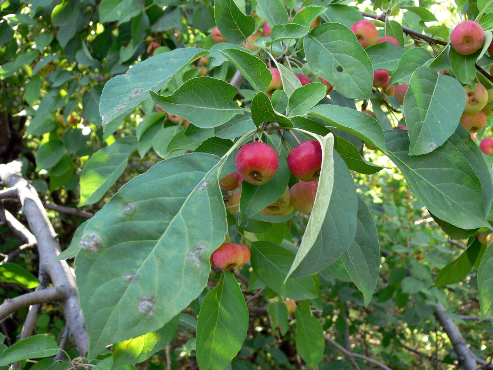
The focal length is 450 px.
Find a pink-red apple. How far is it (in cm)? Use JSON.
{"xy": [257, 162], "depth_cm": 22.0}
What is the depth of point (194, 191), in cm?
21.8
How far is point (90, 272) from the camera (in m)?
0.192
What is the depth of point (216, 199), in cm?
21.3
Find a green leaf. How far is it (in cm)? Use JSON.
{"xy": [149, 249], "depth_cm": 20.0}
